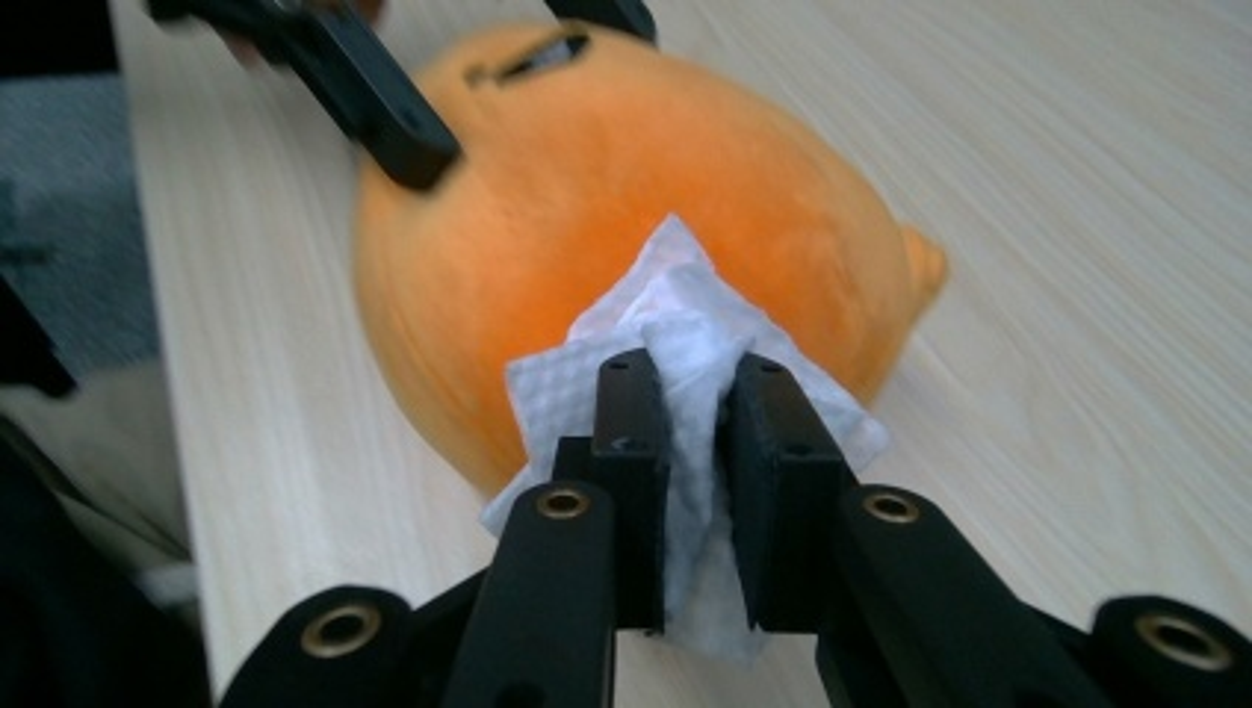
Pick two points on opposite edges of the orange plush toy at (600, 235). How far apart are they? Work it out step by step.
Actual size ≈ 10.9 cm
Edge pixels: (357, 295), (853, 173)
Size in pixels = √((853 - 357)² + (295 - 173)²) = 511 px
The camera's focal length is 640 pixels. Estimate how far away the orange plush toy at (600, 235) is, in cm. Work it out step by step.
Distance = focal length × actual size / size in pixels = 640 × 10.9 / 511 = 13.7 cm
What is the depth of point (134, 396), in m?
0.281
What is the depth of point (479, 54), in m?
0.154
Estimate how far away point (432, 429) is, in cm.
11.7
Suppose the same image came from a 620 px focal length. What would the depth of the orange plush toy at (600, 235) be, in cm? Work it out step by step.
Distance = focal length × actual size / size in pixels = 620 × 10.9 / 511 = 13.2 cm
